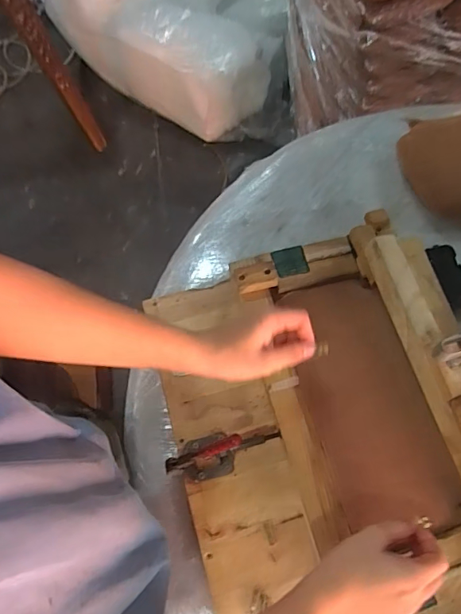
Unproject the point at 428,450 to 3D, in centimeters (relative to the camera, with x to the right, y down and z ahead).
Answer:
(24.1, 17.5, 49.9)

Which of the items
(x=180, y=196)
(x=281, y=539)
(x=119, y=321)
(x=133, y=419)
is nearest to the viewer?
(x=119, y=321)

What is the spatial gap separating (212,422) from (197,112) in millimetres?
1453

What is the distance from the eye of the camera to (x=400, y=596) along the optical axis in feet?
1.25

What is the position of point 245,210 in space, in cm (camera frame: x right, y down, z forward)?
(3.4, -16.1, 80.0)

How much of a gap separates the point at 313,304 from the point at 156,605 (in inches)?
15.74

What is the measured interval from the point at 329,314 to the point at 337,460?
7.81 inches

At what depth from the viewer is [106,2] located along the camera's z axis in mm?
1649

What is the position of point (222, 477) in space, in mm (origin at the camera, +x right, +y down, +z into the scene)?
(-7, 226, 576)

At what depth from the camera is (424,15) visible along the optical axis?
873 mm

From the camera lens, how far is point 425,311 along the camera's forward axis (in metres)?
0.54

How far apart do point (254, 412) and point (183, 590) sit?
23.7 centimetres

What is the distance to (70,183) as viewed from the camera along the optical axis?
6.368 ft

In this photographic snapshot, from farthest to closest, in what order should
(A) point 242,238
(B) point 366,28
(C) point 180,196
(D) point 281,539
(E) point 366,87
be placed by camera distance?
(C) point 180,196, (E) point 366,87, (B) point 366,28, (A) point 242,238, (D) point 281,539

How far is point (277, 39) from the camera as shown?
1776mm

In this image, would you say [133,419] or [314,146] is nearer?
[133,419]

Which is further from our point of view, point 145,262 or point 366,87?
point 145,262

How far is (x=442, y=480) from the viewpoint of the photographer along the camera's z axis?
48.7cm

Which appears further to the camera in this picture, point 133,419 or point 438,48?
point 438,48

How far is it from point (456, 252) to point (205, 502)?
54.8 cm

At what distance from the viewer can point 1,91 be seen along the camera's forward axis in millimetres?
2186

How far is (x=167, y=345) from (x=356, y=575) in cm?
29.0

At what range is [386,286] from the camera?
581mm
